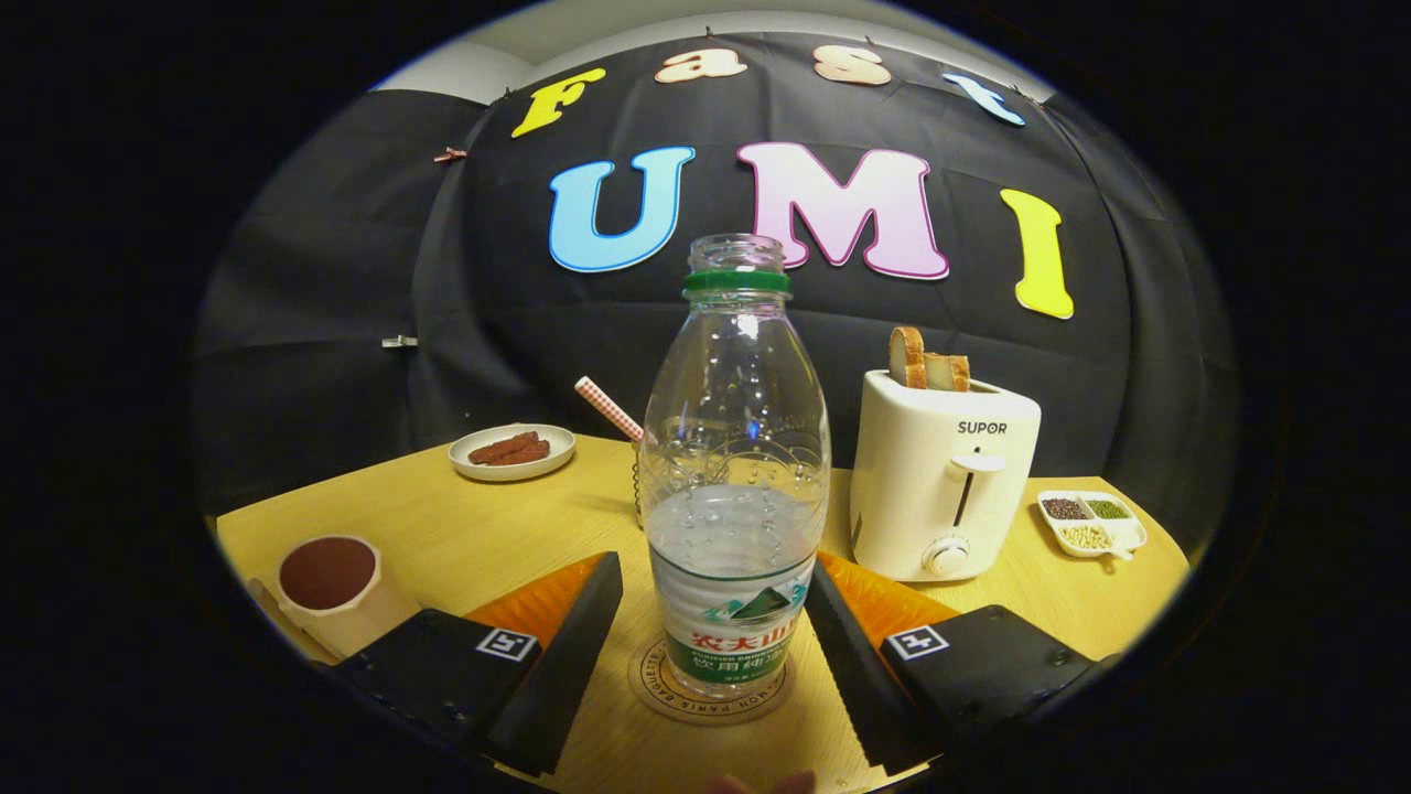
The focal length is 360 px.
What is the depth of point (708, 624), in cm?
9.8
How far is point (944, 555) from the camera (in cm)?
19.8
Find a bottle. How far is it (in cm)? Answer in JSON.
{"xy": [734, 485], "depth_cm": 9.2}
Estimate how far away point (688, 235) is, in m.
0.553
